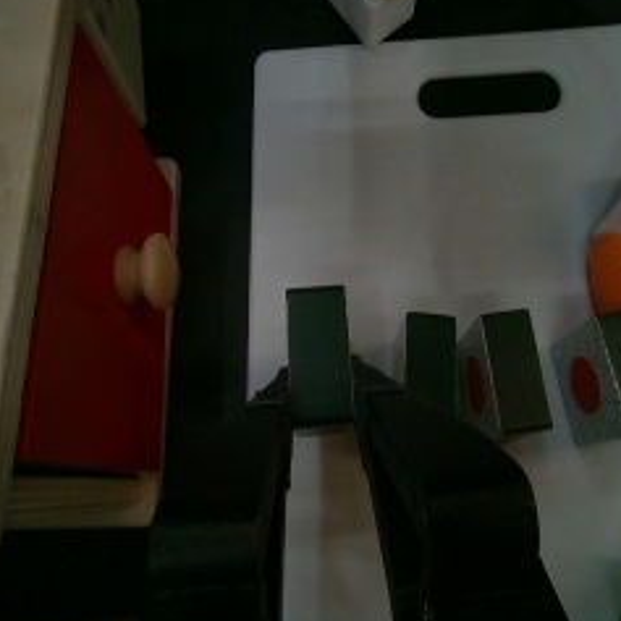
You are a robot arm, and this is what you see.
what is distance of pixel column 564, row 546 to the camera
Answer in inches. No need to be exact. 7 in.
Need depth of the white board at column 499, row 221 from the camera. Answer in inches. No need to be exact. 9 in.
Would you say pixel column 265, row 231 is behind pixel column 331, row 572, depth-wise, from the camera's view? Yep.
